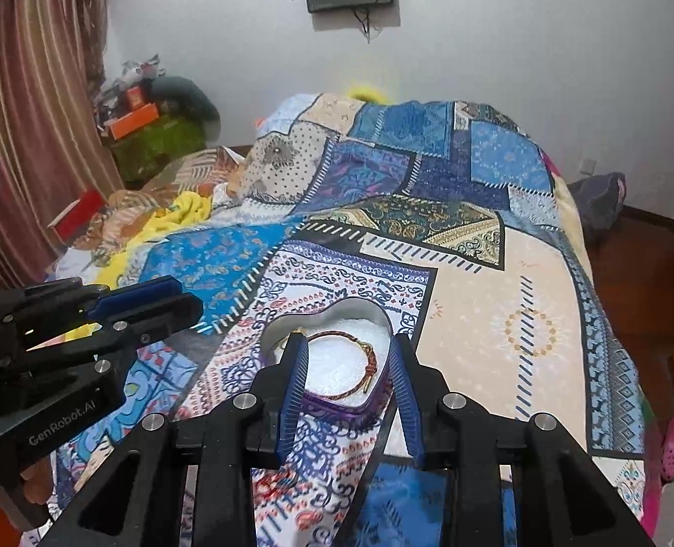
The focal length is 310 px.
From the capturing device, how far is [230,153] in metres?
1.033

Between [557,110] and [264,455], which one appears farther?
[557,110]

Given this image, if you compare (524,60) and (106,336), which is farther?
(524,60)

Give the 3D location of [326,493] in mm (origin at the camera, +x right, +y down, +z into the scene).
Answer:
(-7, 137, 156)

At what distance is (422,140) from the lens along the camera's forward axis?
67.3 cm

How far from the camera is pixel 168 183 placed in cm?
106.6

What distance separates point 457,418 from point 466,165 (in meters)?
0.662

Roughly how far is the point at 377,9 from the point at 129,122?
4.372 ft

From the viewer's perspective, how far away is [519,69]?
0.973 metres

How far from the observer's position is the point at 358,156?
0.629 meters

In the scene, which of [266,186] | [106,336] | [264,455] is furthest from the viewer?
[266,186]

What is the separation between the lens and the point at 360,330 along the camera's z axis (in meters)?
0.234

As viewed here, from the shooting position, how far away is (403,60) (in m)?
1.142

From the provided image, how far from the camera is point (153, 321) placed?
0.402 feet

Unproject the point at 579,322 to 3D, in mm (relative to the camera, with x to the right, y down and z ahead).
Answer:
(241, 51, 233)

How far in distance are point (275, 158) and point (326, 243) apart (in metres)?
0.401

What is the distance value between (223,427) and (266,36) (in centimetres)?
171.6

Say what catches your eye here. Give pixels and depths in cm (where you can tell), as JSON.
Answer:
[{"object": "bracelet", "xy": [369, 362]}, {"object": "tin", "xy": [349, 401], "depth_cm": 19.2}]
